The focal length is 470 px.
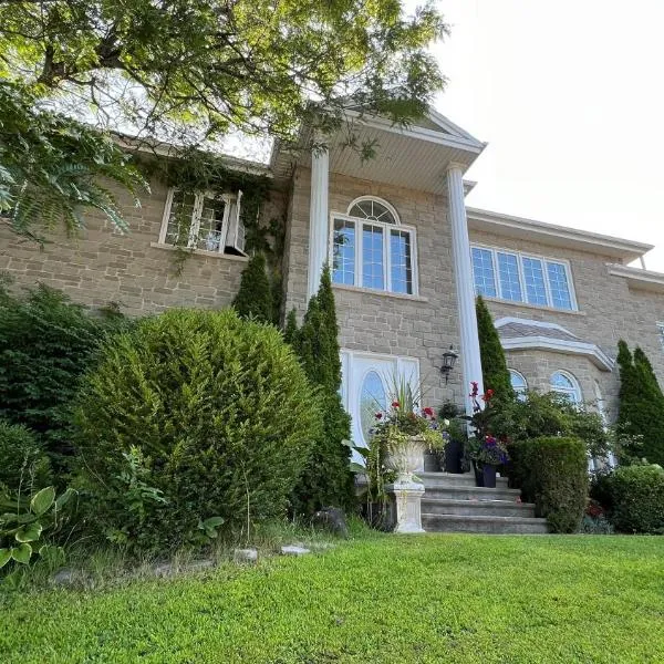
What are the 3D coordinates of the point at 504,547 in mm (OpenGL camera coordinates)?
(1435, -1795, -3891)

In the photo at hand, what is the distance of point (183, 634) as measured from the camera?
2125mm

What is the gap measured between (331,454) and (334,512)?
33.1 inches

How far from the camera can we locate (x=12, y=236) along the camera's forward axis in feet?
28.2

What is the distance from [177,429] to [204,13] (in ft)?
16.7

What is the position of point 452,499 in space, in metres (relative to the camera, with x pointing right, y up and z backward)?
(1.66, -2.32, -6.47)

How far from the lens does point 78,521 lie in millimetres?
3441

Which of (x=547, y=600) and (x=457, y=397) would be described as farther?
(x=457, y=397)

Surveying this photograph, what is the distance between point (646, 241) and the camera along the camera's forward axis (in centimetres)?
1247

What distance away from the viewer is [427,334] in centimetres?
966

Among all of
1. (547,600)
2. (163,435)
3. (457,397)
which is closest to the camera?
(547,600)

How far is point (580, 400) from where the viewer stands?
9664 millimetres

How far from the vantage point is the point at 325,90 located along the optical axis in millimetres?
7219

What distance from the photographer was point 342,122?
28.9 ft

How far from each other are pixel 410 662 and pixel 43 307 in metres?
6.39

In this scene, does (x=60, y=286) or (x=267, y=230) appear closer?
(x=60, y=286)

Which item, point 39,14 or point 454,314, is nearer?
point 39,14

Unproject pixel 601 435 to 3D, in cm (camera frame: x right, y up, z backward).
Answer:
(463, -178, -802)

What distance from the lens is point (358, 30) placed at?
702cm

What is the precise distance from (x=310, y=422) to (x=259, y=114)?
5652 millimetres

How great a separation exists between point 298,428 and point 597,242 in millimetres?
11557

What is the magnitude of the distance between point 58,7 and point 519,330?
9629 mm

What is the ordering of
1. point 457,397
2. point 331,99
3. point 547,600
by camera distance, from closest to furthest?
point 547,600
point 331,99
point 457,397
